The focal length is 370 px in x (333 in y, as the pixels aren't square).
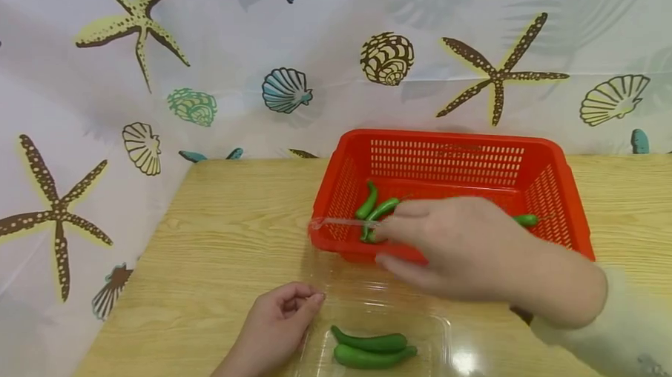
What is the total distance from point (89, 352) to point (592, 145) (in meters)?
0.864

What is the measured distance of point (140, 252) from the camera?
0.628 metres

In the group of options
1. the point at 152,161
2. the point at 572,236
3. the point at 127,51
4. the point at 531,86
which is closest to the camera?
the point at 572,236

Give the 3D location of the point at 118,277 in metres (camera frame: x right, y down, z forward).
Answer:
(-0.325, 0.147, 0.579)

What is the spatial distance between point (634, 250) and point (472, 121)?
0.321m

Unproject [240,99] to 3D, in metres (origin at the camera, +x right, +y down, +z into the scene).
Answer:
(-0.163, -0.170, 0.637)

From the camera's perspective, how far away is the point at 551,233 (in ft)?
1.627

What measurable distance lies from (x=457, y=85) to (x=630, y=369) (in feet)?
1.521

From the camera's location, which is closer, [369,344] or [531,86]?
[369,344]

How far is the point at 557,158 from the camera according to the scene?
54.0 cm

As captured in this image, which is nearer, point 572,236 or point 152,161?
point 572,236

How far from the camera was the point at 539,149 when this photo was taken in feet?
1.849

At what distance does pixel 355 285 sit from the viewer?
0.537 meters

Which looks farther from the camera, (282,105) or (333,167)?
(282,105)

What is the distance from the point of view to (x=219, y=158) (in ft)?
2.528

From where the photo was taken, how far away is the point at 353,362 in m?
0.466

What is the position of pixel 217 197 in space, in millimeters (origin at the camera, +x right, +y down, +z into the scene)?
(-215, 19, 691)

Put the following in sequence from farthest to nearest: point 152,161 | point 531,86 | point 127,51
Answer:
point 152,161, point 531,86, point 127,51

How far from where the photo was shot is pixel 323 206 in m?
0.525

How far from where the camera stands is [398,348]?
1.535 feet

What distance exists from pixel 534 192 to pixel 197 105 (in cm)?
58.8

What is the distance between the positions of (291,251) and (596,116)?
0.564 metres

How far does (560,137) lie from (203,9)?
0.618 m
